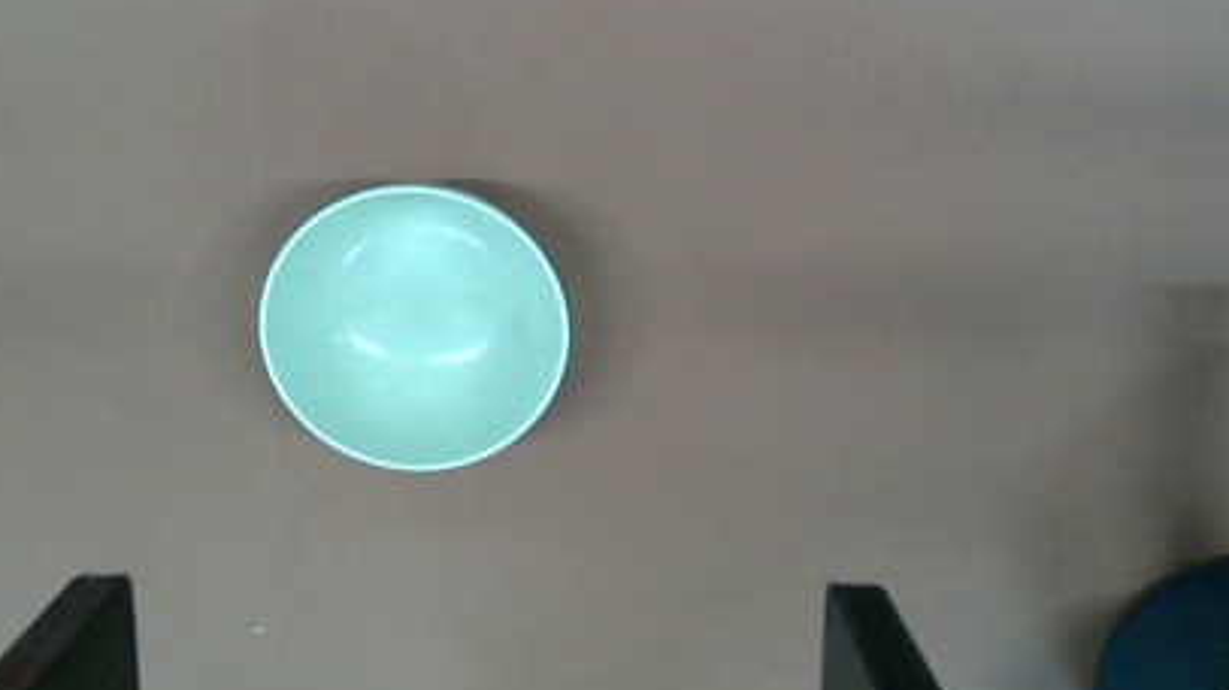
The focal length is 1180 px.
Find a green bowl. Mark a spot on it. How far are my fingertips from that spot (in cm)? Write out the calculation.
Where the fingertips would meet: at (490, 609), depth: about 16.4 cm
Green bowl: at (410, 313), depth: about 56.1 cm
Ahead = object depth - fingertip depth = 56.1 - 16.4 = 39.7 cm
Right of the fingertips: about -6.4 cm
Down from the fingertips: about 0.2 cm
Straight-line distance = sqrt(ahead^2 + right^2 + down^2) = sqrt(39.7^2 + (-6.4)^2 + 0.2^2) = 40.2 cm
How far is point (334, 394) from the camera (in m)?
0.545
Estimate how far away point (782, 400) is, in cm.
58.2
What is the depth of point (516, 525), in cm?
60.2
